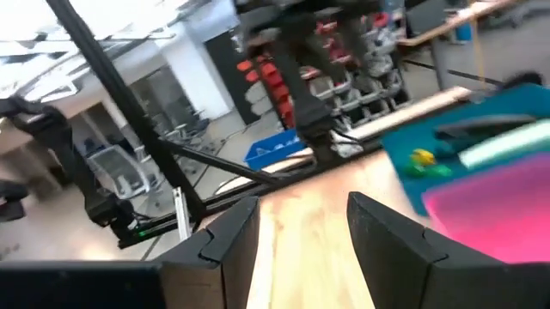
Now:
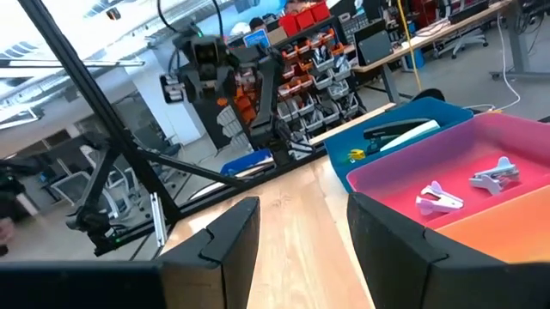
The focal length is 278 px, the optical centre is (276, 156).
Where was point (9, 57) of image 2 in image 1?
[45, 33]
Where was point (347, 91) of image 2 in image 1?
[390, 67]
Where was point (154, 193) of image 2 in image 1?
[177, 188]
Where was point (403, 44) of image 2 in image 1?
[461, 11]
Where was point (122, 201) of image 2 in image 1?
[153, 175]
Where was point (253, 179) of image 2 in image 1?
[289, 177]
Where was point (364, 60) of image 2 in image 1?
[412, 31]
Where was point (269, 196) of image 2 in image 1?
[307, 200]
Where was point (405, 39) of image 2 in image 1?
[463, 5]
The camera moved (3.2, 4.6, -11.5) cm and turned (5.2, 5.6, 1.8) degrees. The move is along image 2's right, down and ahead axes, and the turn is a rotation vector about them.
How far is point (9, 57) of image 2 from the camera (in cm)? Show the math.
Same point in image 1: (45, 33)
Lens distortion: small
Without the rotation = (45, 33) rotated by (-5.2, -5.6, -1.8) degrees = (1, 60)
Disparity in x = 1 - 9 = -8 px, too small to triangulate
Depth by eye ≈ 361.6 cm
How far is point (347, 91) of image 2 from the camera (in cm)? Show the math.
Same point in image 1: (390, 67)
Lens distortion: small
Without the rotation = (390, 67) rotated by (-5.2, -5.6, -1.8) degrees = (355, 94)
Disparity in x = 355 - 347 = 8 px, too small to triangulate
Depth by eye ≈ 229.2 cm
